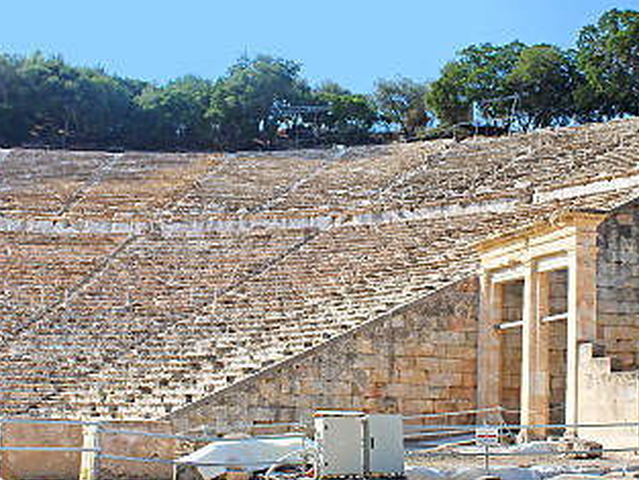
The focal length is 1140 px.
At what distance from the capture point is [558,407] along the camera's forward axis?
18.2 m

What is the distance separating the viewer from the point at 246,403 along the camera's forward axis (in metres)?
18.0

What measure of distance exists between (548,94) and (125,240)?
22.9 metres

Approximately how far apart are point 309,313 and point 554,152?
1179 cm

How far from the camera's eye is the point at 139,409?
18971 millimetres

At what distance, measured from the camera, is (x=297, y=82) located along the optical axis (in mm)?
51575

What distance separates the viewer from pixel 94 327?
23.2 metres

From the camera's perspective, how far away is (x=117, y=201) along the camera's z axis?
108 ft

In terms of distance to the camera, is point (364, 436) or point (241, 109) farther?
point (241, 109)

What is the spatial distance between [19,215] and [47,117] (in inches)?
761

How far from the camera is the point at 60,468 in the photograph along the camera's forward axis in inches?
438

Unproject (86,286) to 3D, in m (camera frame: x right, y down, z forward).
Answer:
(-5.21, 1.05, 25.88)

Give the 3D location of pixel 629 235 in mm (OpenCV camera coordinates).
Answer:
(4677, -62, 17009)

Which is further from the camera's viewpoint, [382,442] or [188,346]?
[188,346]

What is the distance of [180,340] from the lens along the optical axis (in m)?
21.8

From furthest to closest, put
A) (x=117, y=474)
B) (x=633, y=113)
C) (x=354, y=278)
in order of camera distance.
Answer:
(x=633, y=113), (x=354, y=278), (x=117, y=474)

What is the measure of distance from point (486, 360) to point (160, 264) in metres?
10.4

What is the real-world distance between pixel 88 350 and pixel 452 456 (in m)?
9.33

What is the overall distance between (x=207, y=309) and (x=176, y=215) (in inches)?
319

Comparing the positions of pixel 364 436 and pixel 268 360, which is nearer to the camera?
pixel 364 436

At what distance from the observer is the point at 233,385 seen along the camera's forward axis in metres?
18.1

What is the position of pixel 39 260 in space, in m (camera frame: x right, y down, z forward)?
(-6.76, 0.50, 28.02)

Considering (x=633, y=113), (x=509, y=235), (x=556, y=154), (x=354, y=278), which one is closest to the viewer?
(x=509, y=235)
